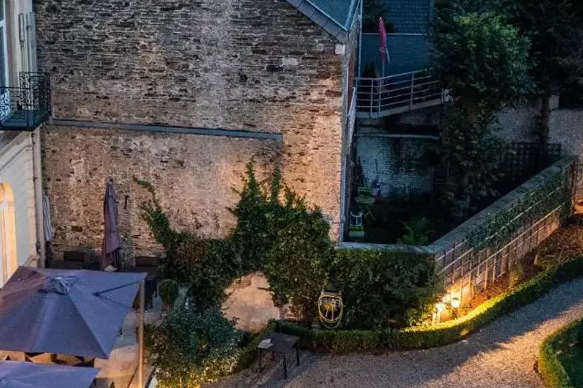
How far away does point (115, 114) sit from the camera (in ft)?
90.2

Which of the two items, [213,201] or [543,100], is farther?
[543,100]

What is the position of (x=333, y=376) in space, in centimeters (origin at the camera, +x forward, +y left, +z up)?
(2674, -92, -401)

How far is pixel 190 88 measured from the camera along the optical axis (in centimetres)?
2721

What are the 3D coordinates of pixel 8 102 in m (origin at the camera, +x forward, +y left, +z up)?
(24.93, 5.81, 1.89)

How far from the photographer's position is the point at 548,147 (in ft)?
120

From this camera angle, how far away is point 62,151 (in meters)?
27.8

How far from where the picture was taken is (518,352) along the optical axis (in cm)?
2817

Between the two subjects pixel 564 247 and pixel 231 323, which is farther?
pixel 564 247

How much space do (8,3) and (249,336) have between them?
9134 millimetres

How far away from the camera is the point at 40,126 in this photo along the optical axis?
2738cm

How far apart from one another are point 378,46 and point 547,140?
239 inches

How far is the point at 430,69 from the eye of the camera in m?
34.8

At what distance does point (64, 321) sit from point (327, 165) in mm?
8929

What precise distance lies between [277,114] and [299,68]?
1.16 metres

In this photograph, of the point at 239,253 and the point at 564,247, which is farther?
the point at 564,247

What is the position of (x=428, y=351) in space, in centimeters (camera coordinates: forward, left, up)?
(2807, -312, -360)

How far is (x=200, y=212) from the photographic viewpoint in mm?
28081

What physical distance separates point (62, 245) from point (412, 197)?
11.4 meters

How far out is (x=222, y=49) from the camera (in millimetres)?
26872

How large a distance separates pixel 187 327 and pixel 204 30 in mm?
7279
